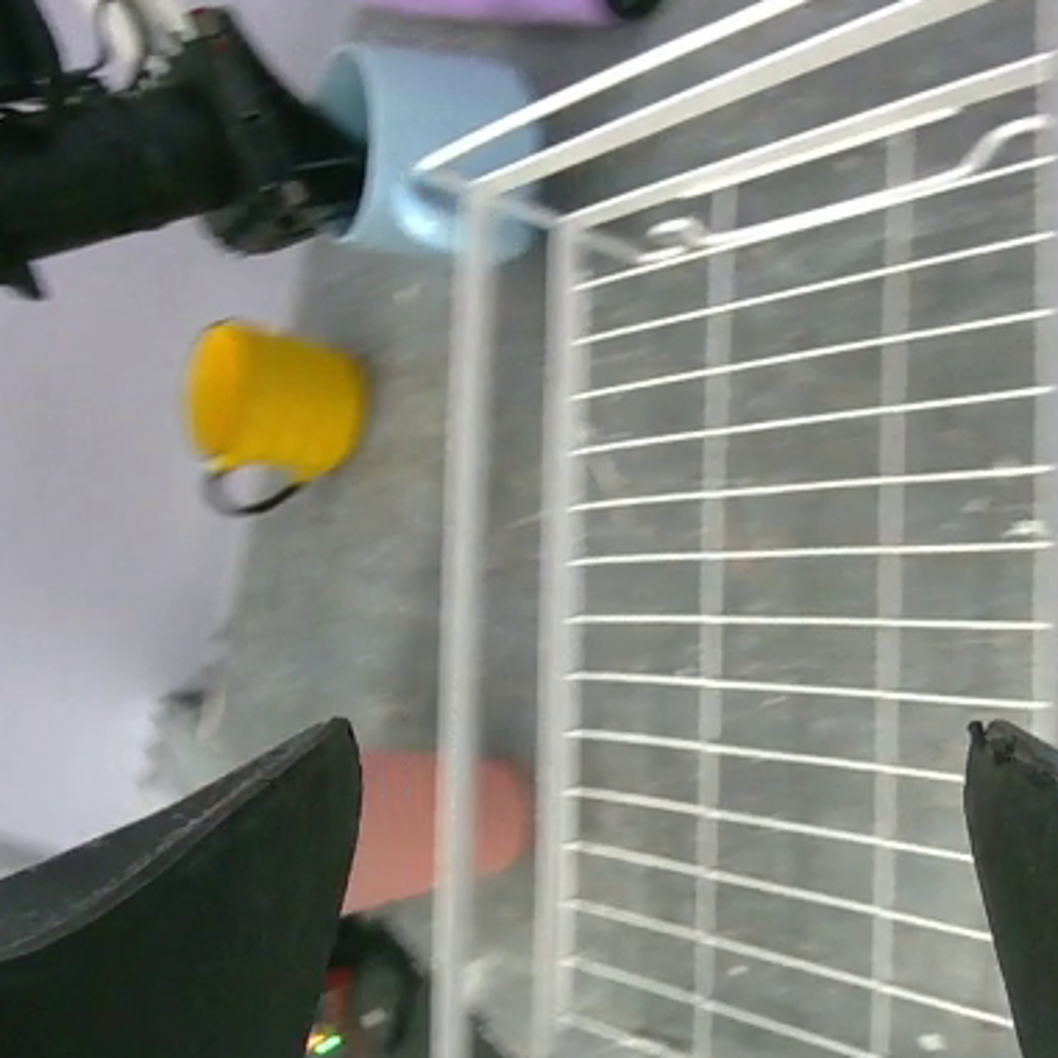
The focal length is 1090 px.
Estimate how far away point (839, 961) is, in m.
0.456
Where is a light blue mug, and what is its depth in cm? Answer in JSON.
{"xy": [407, 101], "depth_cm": 49.8}
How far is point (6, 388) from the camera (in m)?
0.757
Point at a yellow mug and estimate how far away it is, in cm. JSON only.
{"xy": [277, 402], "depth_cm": 67.3}
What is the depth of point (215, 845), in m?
0.102
